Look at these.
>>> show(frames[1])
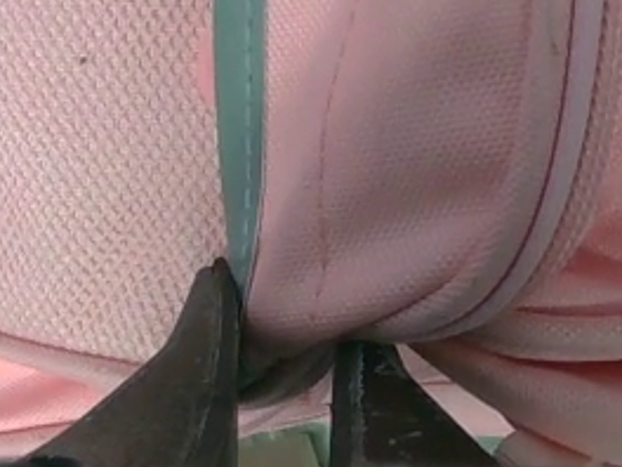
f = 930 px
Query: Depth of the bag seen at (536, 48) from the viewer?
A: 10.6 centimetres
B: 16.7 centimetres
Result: A
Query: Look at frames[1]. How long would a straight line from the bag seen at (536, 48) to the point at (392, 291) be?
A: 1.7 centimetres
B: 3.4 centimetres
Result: B
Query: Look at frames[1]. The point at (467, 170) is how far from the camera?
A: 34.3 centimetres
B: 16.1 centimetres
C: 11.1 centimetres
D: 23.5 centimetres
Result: C
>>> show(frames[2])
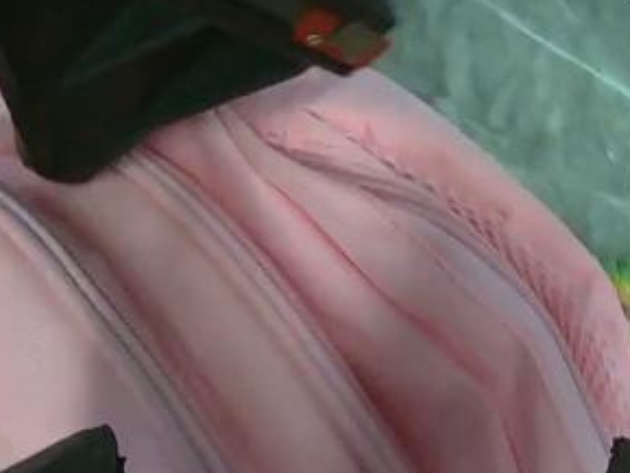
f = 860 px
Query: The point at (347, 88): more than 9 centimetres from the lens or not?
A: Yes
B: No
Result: A
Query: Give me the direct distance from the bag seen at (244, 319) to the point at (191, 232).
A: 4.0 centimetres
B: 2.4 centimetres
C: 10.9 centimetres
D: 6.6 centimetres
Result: B
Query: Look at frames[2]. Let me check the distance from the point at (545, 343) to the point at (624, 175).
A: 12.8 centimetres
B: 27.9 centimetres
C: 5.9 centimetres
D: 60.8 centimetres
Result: A
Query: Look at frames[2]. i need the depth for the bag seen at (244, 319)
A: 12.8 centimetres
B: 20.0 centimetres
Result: B
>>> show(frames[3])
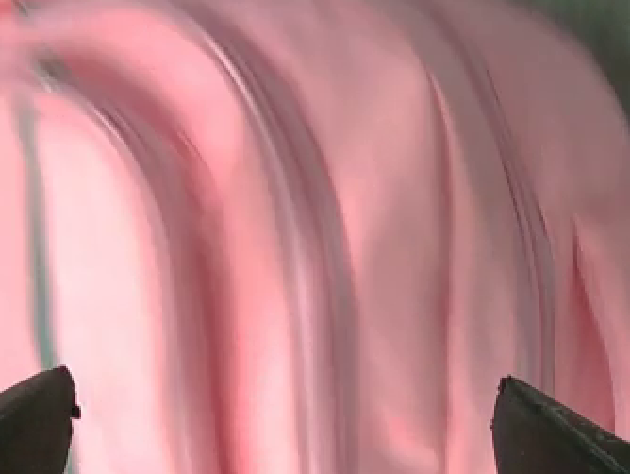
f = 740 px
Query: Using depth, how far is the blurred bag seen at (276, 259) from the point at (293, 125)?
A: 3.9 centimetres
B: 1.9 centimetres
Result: A
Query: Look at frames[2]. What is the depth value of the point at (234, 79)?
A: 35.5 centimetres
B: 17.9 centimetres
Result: B
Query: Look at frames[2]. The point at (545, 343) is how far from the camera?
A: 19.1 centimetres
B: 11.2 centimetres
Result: A
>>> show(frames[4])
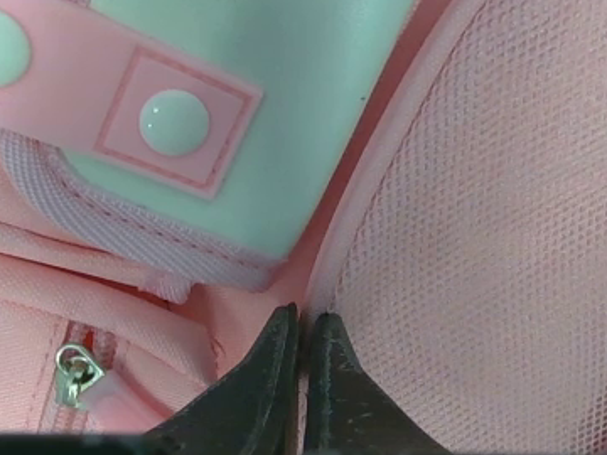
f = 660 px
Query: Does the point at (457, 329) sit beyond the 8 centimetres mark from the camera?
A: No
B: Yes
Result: B
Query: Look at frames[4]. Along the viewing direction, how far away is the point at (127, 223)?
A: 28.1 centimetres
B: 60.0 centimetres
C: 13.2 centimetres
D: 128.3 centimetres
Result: C
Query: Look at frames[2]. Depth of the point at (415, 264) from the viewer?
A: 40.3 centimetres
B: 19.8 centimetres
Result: B
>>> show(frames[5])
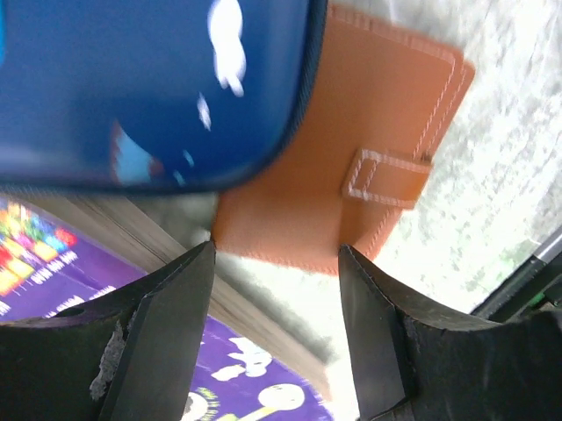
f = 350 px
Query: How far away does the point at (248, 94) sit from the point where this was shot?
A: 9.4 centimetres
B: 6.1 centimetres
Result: A
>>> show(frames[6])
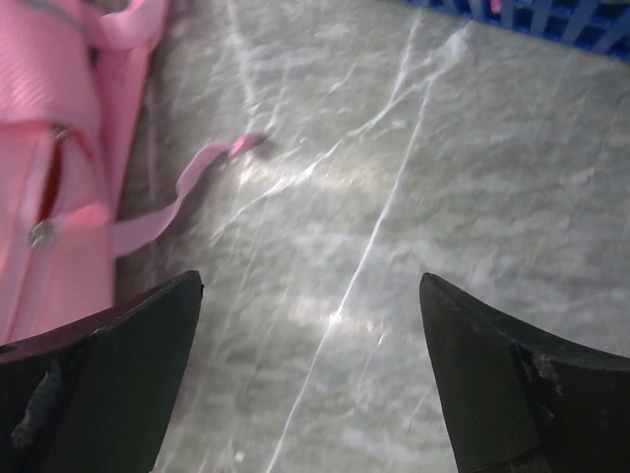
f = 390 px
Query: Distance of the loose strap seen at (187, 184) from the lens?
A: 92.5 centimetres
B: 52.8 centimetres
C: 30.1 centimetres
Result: C
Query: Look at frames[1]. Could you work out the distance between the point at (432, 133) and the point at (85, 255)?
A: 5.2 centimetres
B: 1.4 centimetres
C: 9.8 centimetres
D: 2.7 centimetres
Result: A
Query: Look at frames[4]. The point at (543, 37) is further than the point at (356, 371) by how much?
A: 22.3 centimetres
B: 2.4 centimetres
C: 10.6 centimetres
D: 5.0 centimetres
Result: B
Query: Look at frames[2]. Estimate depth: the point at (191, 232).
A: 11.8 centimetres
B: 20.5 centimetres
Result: B
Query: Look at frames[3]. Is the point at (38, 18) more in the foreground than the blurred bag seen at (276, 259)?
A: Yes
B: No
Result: B
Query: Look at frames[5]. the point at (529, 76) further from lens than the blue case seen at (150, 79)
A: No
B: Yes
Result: B
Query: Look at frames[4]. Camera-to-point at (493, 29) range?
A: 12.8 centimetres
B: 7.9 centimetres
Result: A
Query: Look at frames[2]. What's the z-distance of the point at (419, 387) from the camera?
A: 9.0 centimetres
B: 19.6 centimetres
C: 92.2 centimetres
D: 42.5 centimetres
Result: B
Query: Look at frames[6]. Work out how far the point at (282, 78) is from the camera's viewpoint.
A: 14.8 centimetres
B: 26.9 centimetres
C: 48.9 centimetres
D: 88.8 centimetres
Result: B
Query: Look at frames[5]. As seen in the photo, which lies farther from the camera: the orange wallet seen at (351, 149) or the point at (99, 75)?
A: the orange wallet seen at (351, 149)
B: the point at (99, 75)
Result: A
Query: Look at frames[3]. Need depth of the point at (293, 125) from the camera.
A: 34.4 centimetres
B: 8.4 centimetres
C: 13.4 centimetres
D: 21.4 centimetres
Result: D
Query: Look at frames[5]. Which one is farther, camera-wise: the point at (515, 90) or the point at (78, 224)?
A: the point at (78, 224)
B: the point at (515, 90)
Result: B
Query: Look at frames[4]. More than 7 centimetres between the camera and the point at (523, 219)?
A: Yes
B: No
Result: A
